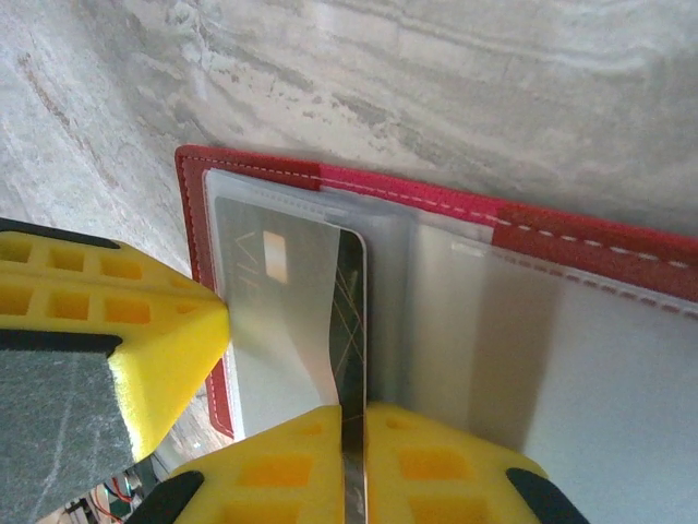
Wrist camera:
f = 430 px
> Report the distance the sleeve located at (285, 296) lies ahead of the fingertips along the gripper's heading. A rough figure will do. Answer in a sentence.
The along-axis distance from the fingertips to the sleeve located at (285, 296) works out to 2cm.
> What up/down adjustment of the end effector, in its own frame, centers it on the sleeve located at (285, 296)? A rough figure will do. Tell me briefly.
Move the gripper 2cm up.
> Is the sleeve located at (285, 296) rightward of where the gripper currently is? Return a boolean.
false
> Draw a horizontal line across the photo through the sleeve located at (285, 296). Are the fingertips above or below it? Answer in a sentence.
In the photo, the fingertips are below the sleeve located at (285, 296).
